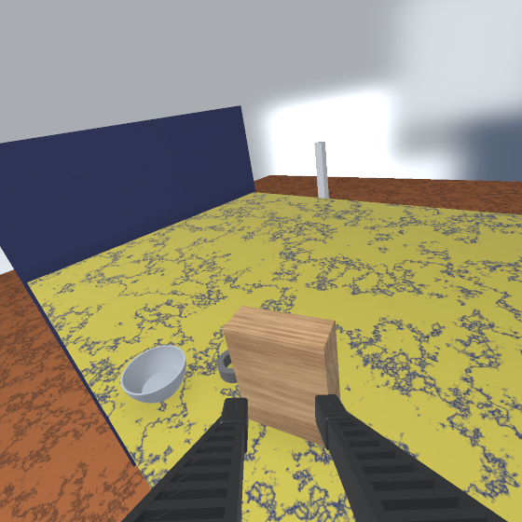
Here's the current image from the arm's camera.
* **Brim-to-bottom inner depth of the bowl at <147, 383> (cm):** 3.4
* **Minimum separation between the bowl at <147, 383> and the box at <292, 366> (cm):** 9.8
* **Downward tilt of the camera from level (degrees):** 26
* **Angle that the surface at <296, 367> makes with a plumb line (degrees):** 0
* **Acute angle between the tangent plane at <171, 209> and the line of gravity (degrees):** 0
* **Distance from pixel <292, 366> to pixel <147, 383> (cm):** 25.9
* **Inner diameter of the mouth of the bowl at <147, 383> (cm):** 8.3
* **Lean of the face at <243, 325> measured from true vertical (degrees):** 90
